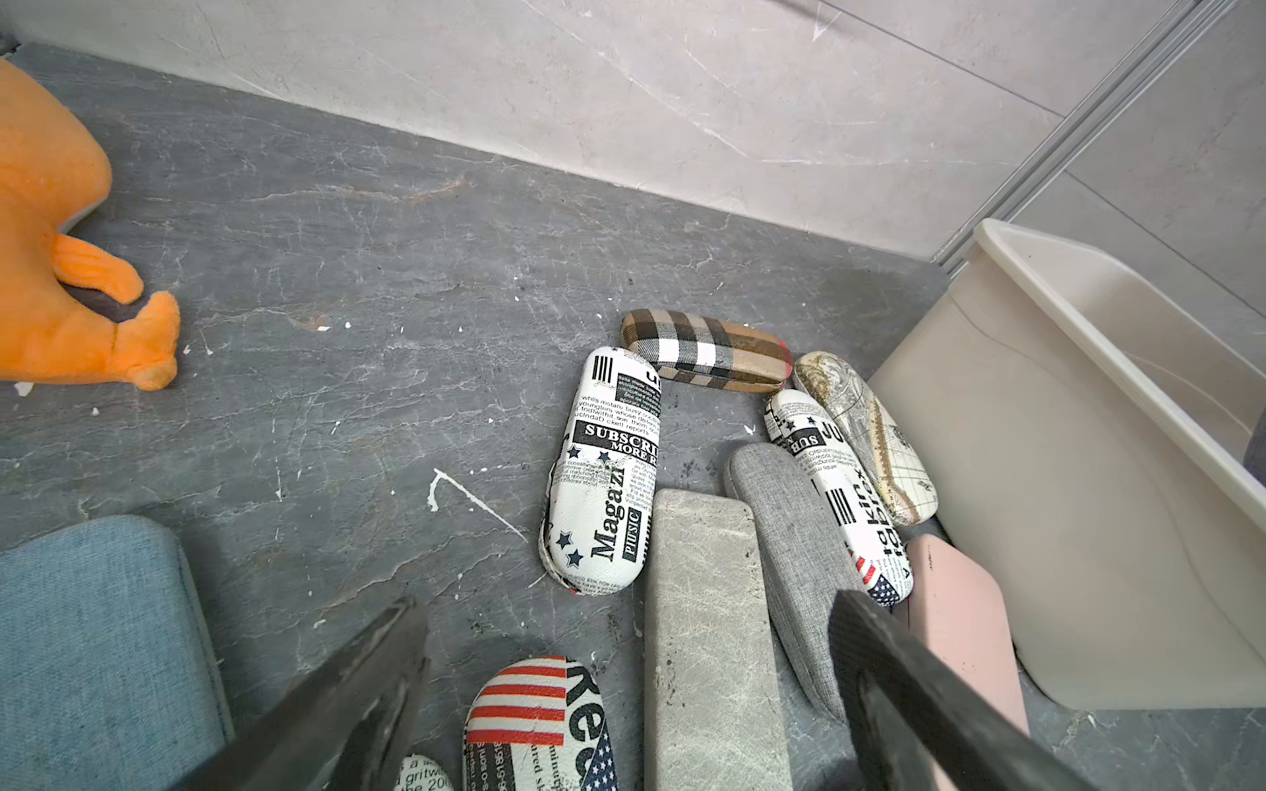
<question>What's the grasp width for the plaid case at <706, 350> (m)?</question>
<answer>0.058 m</answer>
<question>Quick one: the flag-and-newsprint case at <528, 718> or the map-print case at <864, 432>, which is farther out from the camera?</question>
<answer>The map-print case</answer>
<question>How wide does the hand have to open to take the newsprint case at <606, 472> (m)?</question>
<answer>0.063 m</answer>
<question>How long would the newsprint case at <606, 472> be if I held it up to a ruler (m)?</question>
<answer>0.159 m</answer>
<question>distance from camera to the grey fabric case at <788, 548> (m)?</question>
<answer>0.274 m</answer>
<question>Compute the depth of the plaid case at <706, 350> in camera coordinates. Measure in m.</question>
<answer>0.361 m</answer>
